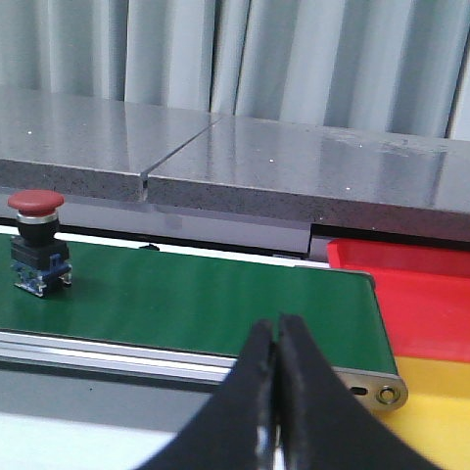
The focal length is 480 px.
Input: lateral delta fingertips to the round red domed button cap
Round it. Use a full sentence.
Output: To line the gripper up with the round red domed button cap, it needs to move 18 cm left.
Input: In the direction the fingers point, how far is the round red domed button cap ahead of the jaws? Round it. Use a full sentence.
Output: Moving straight along its axis, the tool tip reaches the level of the round red domed button cap after 24 cm.
